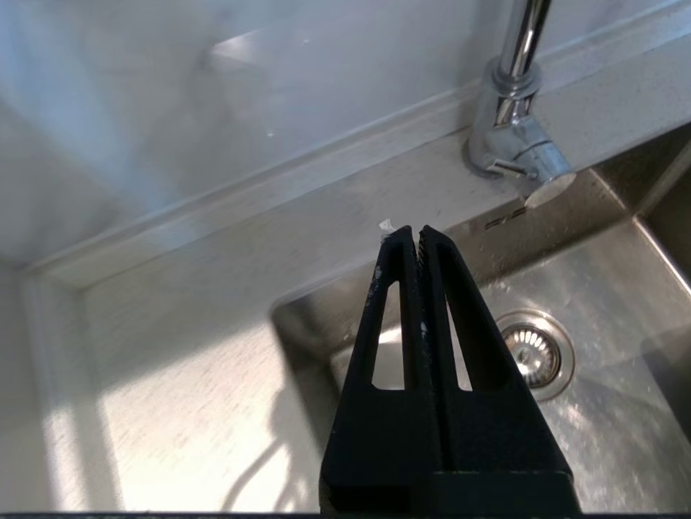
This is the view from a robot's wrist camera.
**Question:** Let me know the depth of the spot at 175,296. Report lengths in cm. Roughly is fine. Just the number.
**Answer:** 44

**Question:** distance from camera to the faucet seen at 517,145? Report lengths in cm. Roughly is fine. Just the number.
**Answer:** 37

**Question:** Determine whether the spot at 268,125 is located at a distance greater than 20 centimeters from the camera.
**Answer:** Yes.

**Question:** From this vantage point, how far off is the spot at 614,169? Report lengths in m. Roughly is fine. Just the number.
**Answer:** 0.47

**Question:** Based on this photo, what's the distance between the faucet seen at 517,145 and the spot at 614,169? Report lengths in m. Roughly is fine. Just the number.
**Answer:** 0.18

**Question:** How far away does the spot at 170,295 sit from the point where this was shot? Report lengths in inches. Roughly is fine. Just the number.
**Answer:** 18

